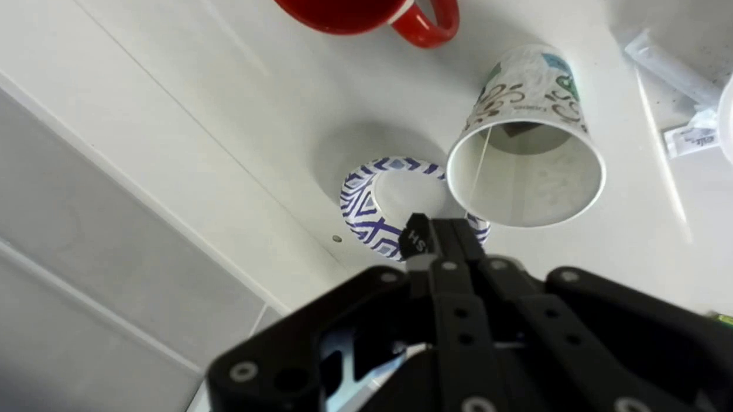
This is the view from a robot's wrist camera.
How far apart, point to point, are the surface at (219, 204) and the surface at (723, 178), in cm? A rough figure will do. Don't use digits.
Forty-six centimetres
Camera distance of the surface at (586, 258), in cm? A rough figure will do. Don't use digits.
Forty-four centimetres
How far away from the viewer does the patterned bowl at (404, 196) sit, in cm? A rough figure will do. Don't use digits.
Forty-five centimetres
